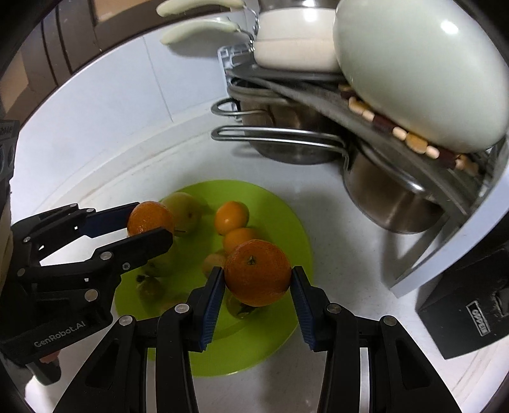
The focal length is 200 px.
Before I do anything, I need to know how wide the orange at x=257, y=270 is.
Roughly 3.8 cm.
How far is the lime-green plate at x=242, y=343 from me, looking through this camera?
I'd say 13.8 cm.
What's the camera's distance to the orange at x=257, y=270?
10.4 cm from the camera.
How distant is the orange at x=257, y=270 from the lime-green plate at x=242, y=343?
Straight line: 8.4 cm.
